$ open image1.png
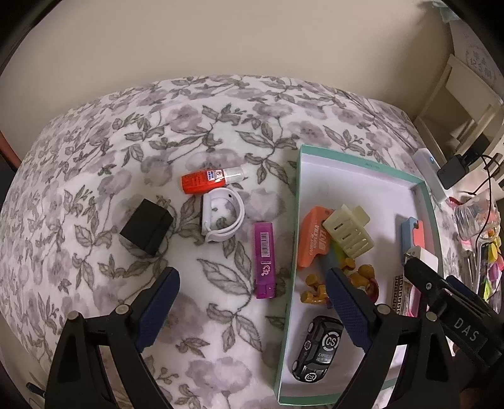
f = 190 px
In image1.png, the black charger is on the left.
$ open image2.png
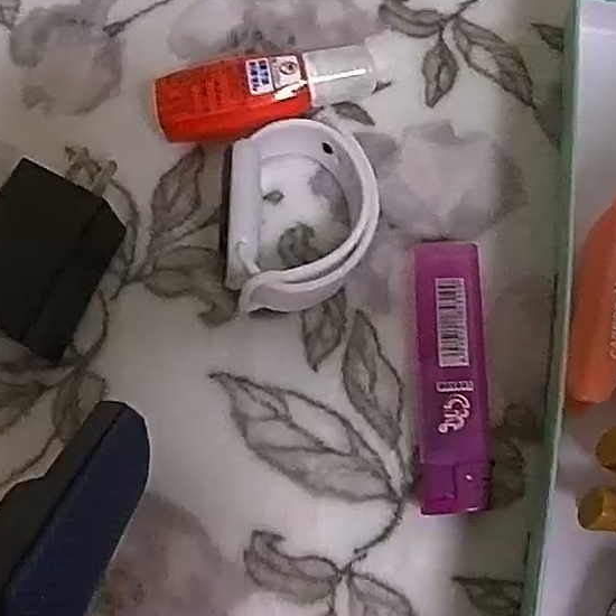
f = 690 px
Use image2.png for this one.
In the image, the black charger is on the left.
